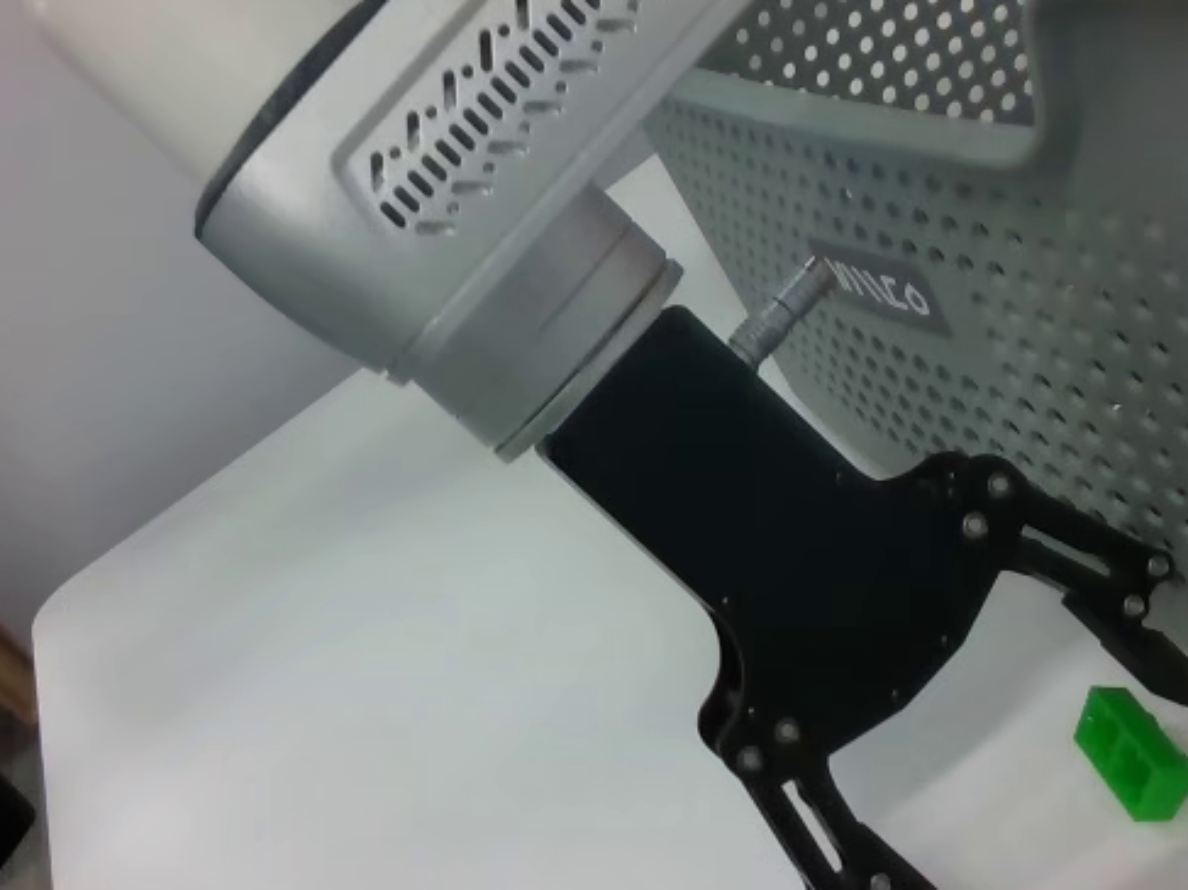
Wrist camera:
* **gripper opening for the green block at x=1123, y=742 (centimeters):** 1.8
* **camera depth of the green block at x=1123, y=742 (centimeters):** 34.3
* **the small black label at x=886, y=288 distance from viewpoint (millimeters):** 365
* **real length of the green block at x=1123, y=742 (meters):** 0.032
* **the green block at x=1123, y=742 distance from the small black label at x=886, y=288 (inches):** 4.8
